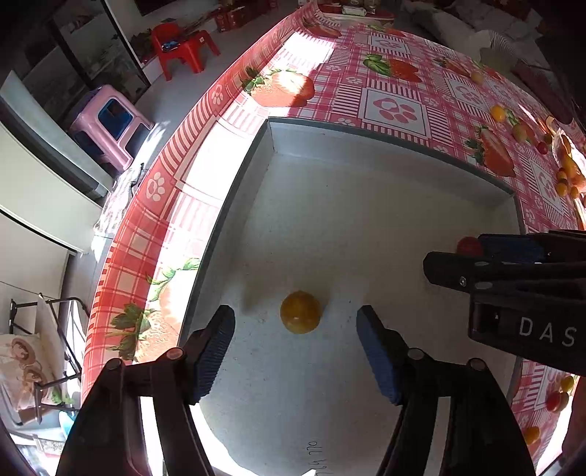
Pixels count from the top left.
Which one is closer up, pixel [442, 229] or the yellow fruit at [301, 312]? Answer in a sentence.

Between pixel [442, 229] and the yellow fruit at [301, 312], the one that comes first in depth is the yellow fruit at [301, 312].

How far away does the red fruit at [470, 246] sit from the point where this was shot? Answer in a sentence.

The estimated depth of the red fruit at [470, 246] from the camera is 120 millimeters.

which one closer to camera, pixel [448, 140] or the tray at [385, 220]? Answer in a sentence.

Checking pixel [448, 140] against the tray at [385, 220], the one with less depth is the tray at [385, 220].

